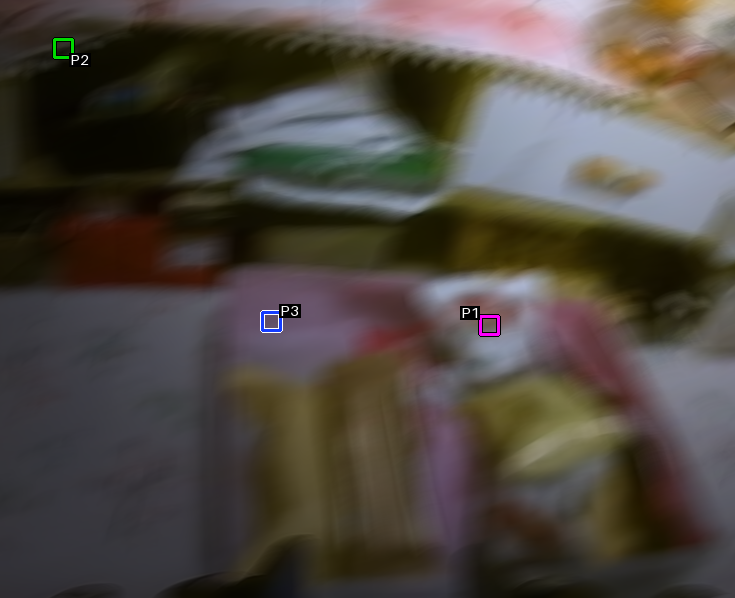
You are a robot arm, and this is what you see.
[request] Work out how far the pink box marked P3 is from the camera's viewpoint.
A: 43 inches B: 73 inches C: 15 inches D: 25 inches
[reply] C
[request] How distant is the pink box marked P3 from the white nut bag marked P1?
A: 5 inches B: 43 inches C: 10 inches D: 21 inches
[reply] A
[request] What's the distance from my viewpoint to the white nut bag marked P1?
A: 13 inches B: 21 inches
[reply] A
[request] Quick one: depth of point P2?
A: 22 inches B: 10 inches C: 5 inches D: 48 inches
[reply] A
